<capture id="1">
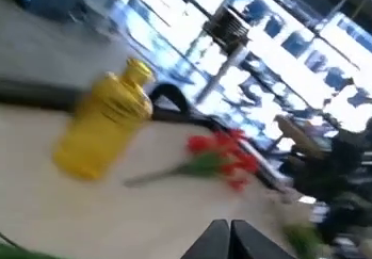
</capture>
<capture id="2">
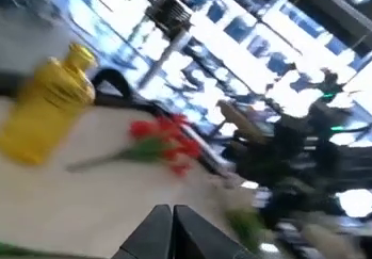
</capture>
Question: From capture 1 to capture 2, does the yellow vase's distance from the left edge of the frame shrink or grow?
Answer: Shrink

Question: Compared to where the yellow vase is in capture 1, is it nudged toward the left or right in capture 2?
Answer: Left

